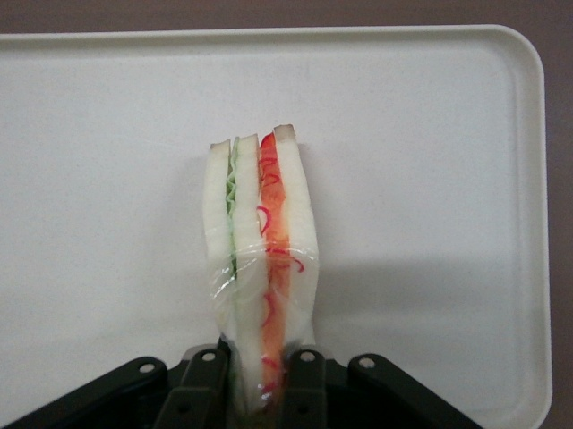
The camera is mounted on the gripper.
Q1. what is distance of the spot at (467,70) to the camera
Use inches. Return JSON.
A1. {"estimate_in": 8.7}

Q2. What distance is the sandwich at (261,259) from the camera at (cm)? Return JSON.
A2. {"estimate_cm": 12.4}

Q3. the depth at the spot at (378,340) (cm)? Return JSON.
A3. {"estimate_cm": 22.3}

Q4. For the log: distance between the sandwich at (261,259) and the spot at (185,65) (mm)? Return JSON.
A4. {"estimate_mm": 149}

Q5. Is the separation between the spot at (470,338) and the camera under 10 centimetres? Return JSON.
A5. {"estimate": false}

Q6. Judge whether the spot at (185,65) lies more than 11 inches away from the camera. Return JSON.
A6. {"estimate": false}

